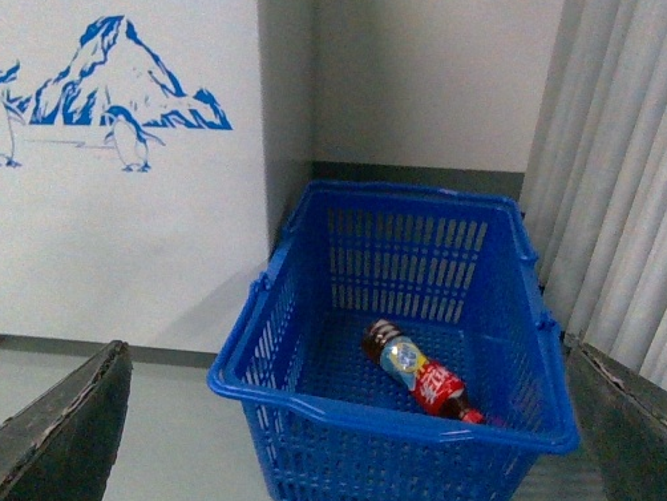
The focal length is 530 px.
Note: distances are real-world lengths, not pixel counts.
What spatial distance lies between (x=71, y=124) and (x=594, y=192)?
71.3 centimetres

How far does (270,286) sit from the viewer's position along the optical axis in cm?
62.5

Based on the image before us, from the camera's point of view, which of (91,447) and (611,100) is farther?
(611,100)

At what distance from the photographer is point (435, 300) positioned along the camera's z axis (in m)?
0.91

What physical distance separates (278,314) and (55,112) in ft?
1.15

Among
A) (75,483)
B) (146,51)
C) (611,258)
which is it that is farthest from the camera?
(611,258)

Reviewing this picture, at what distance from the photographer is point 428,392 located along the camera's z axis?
2.364 feet

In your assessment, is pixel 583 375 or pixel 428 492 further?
pixel 428 492

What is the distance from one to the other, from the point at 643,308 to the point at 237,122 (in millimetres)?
529

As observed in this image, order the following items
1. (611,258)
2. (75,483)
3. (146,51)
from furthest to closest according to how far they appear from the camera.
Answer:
(611,258), (146,51), (75,483)

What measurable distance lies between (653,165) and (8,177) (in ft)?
2.51

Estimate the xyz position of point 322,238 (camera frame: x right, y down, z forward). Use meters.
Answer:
(-0.019, -0.019, 0.832)

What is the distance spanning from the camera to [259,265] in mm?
667

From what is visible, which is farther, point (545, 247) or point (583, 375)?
point (545, 247)

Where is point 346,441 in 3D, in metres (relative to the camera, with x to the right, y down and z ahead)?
(0.012, 0.193, 0.538)

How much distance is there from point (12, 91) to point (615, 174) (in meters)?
0.77

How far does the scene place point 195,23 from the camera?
0.52 meters

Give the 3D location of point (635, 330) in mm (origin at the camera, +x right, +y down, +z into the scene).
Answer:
(374, 99, 677)

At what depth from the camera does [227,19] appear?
0.52m

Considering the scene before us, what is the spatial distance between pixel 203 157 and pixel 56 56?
0.608ft

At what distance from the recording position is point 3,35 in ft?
1.73

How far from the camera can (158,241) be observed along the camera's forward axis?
651 millimetres

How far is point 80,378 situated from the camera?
8.4 centimetres
